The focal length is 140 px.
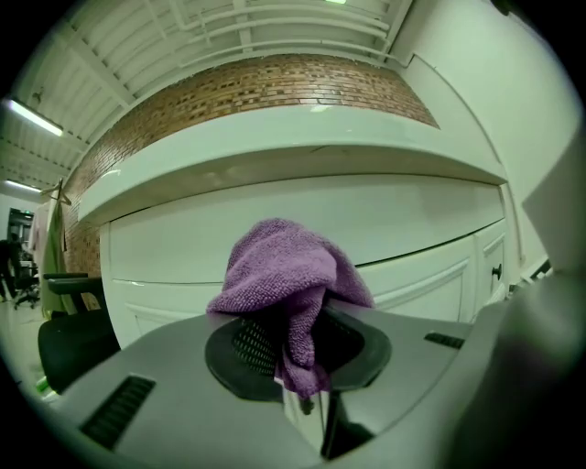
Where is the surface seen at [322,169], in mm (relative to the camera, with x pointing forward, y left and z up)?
(127, -28, 61)

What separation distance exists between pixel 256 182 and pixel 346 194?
0.296 feet

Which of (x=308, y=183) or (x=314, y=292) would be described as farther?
(x=308, y=183)

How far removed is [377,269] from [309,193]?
0.102 meters

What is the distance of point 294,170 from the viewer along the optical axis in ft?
0.408

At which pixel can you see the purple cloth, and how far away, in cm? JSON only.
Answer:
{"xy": [286, 275], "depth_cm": 6.3}

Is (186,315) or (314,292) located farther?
(186,315)

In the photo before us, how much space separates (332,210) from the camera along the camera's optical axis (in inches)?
5.10

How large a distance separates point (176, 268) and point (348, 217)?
18.7 cm

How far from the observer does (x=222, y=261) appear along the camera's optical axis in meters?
0.122

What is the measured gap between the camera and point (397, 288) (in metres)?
0.121

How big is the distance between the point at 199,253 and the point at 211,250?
1.4 centimetres

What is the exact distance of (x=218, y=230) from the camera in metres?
0.125

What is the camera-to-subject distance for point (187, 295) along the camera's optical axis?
0.385ft

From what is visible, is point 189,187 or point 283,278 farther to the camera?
point 189,187

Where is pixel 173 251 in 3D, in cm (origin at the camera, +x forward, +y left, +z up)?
(12.1, 13.0, -2.1)

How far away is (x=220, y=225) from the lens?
0.126 meters

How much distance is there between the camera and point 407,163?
0.405 ft
